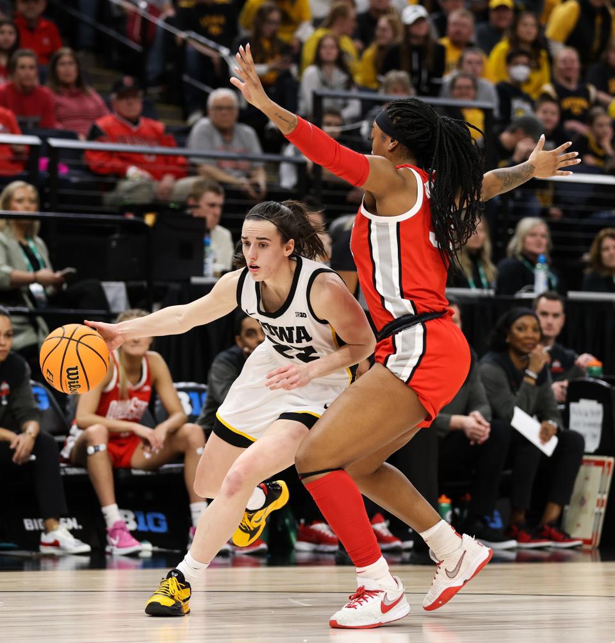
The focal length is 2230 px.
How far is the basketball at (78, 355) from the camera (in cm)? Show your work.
Edges: (39, 359), (109, 359)
Physical size ≈ 26.7 cm
Size in the image = 109 - 39 = 70 px
Depth = focal length * physical size / size in the image = 2230 * 26.7 / 70 = 850.6 cm
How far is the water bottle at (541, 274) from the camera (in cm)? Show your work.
Edges: (541, 253), (541, 293)
Physical size ≈ 30.7 cm
Size in the image = 293 - 253 = 40 px
Depth = focal length * physical size / size in the image = 2230 * 30.7 / 40 = 1711.5 cm
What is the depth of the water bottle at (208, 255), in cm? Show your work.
Edges: (208, 234), (208, 277)
Physical size ≈ 31.8 cm
Size in the image = 277 - 234 = 43 px
Depth = focal length * physical size / size in the image = 2230 * 31.8 / 43 = 1649.2 cm
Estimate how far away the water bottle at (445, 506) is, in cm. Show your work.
Edges: (445, 494), (447, 522)
Physical size ≈ 17.5 cm
Size in the image = sqrt((447 - 445)^2 + (522 - 494)^2) = 28 px
Depth = focal length * physical size / size in the image = 2230 * 17.5 / 28 = 1393.8 cm
